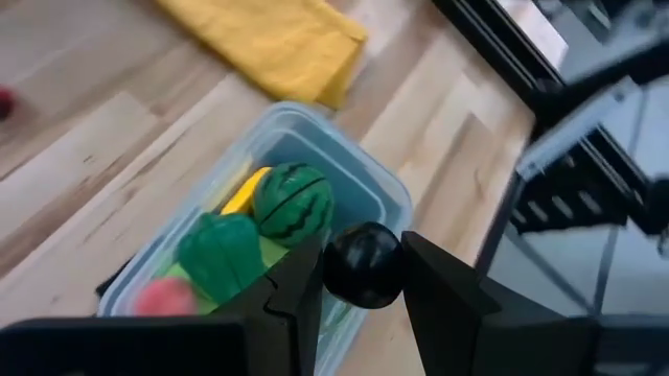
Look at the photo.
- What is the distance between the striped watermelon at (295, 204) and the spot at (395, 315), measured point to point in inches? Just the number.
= 6.4
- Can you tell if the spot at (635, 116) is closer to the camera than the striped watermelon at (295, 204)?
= no
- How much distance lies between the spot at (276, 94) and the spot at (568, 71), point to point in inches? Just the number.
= 18.0
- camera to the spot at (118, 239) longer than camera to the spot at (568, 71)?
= no
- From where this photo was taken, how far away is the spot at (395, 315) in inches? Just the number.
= 12.5
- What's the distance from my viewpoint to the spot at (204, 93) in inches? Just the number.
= 11.3
